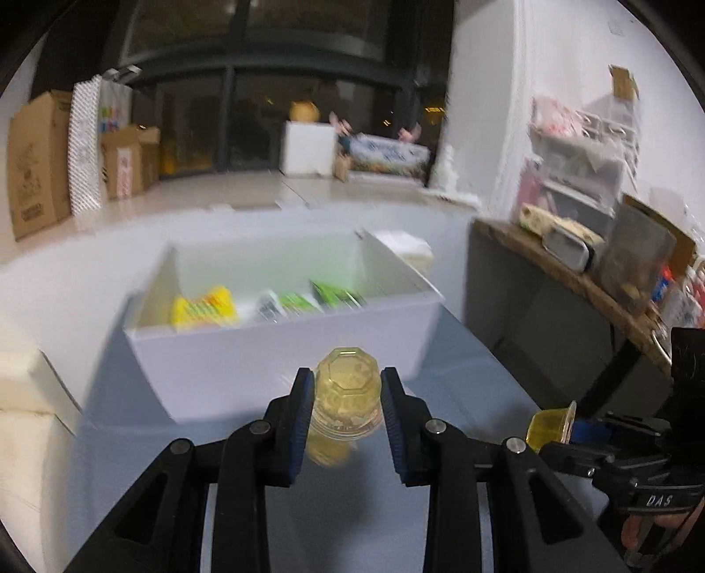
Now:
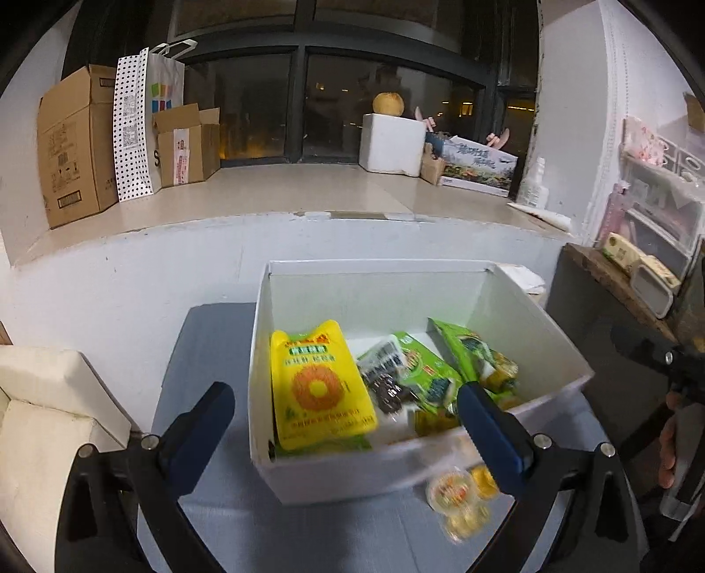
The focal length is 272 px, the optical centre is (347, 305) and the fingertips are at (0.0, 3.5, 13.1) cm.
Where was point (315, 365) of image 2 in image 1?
[204, 318]
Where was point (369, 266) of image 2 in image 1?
[248, 239]
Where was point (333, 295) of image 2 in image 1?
[222, 265]
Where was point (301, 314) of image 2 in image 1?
[198, 282]
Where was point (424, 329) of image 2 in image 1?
[308, 290]
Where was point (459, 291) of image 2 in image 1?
[334, 255]
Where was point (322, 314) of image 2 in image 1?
[215, 282]
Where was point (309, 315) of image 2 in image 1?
[204, 284]
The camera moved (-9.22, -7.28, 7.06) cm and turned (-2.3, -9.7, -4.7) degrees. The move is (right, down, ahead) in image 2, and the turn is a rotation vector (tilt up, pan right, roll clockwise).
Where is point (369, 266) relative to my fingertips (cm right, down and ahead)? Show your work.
Same point in image 1: (248, 239)
Lens distortion: too large to triangulate
Depth by eye ~ 29.2 cm
Right of the camera = (x - centre x) * depth / focal length = (369 - 347) * 29.2 / 272 = 2.4 cm
Down from the camera = (y - centre y) * depth / focal length = (266 - 305) * 29.2 / 272 = -4.2 cm
Offset = (right, down, depth) - fingertips = (2.4, -4.2, 29.2) - (0.0, 3.5, 13.1) = (2.4, -7.7, 16.1) cm
Between the fingers? no
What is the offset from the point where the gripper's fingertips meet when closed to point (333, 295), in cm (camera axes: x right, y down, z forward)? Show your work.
Same point in image 1: (222, 265)
Lens distortion: too large to triangulate
Depth by eye ~ 30.3 cm
Right of the camera = (x - centre x) * depth / focal length = (333 - 347) * 30.3 / 272 = -1.6 cm
Down from the camera = (y - centre y) * depth / focal length = (295 - 305) * 30.3 / 272 = -1.1 cm
Offset = (right, down, depth) - fingertips = (-1.6, -1.1, 30.3) - (0.0, 3.5, 13.1) = (-1.6, -4.6, 17.2) cm
Between the fingers? no
